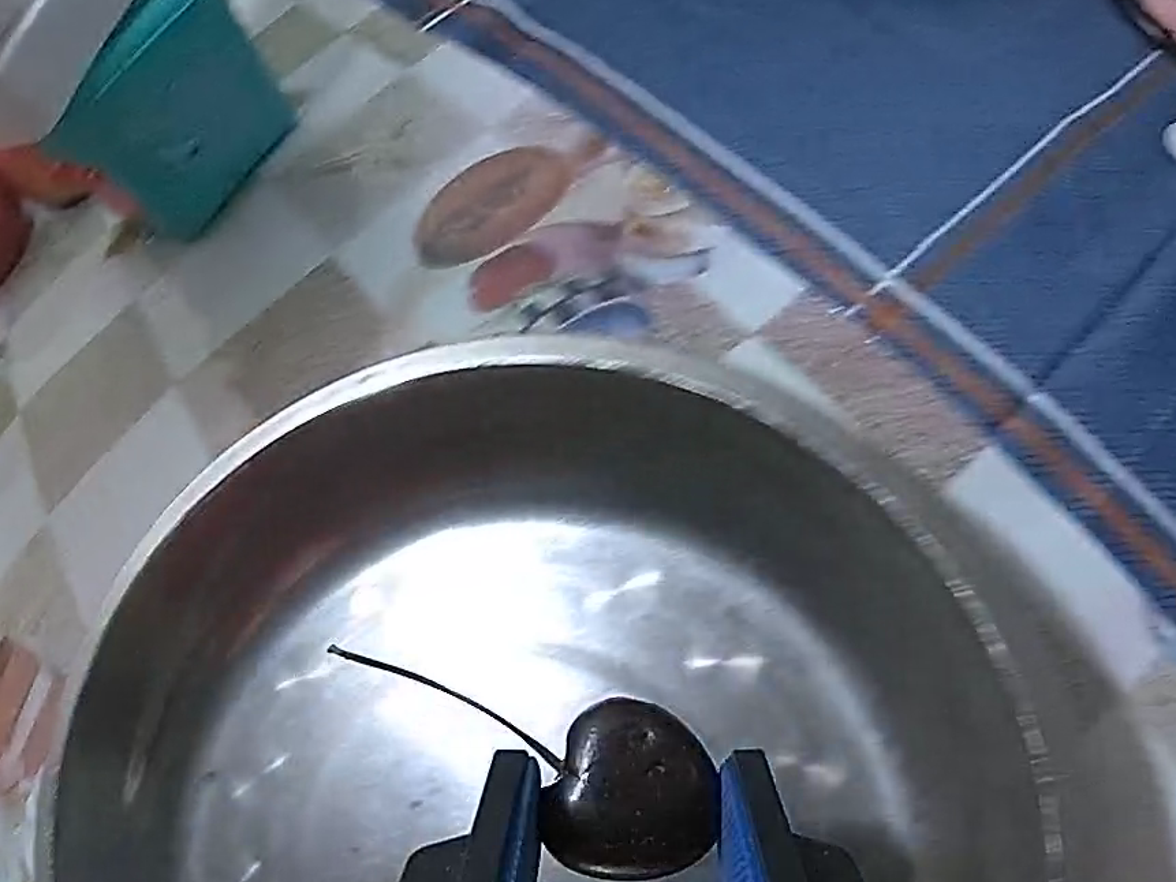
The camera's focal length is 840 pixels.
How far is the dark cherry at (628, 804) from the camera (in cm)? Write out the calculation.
Actual size ~ 2.7 cm
Edges: (628, 698), (628, 879)
Size in the image = 879 - 698 = 181 px
Distance from the camera = focal length * actual size / size in the image = 840 * 2.7 / 181 = 12.5 cm
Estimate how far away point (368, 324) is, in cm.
23.4
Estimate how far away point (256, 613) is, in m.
0.203
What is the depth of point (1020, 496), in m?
0.177
